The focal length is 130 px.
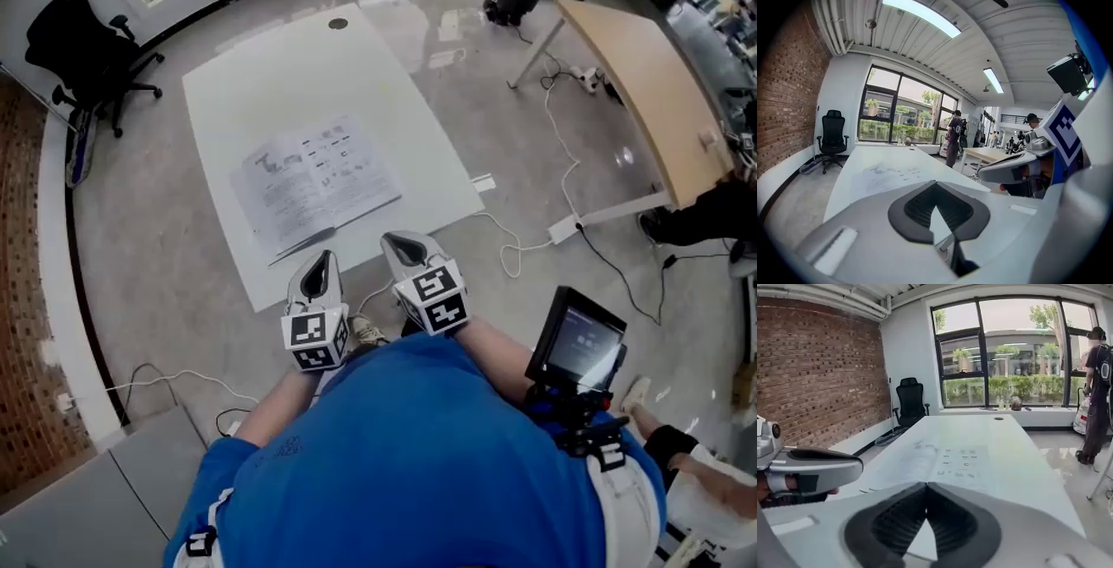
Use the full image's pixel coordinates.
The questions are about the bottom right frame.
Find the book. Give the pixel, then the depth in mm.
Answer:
(952, 457), 420 mm

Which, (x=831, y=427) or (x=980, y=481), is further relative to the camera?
(x=831, y=427)

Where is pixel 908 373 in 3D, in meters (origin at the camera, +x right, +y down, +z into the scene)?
(-0.528, -1.079, 2.491)

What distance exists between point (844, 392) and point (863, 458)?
43.99 inches

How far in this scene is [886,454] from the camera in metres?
0.48

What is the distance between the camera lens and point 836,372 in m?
1.53

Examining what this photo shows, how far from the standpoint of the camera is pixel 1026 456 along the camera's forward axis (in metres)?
0.37

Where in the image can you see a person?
(1096, 390)

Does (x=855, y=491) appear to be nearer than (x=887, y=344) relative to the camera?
Yes

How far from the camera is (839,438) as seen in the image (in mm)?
1664

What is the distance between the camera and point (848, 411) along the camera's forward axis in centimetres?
181.0

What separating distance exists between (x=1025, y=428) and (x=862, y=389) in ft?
10.05

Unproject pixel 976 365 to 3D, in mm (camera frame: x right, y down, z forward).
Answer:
(806, -1184, 2284)

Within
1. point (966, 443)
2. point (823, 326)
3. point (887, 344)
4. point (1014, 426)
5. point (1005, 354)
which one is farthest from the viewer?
point (887, 344)

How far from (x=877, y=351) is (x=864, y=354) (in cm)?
40.1

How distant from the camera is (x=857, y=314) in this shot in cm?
164.9

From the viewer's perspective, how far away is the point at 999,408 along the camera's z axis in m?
2.27

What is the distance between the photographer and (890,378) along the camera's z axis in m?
2.64

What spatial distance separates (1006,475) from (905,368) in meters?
2.65
